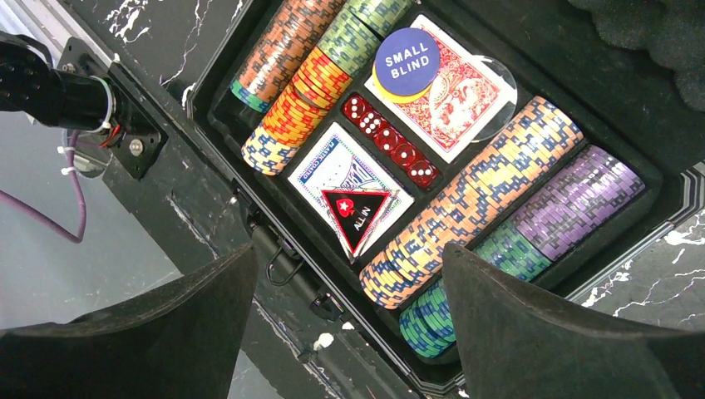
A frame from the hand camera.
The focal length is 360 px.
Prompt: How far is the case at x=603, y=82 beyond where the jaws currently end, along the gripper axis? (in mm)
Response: roughly 92 millimeters

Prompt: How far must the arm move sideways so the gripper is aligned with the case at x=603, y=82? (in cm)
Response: right 13.9 centimeters

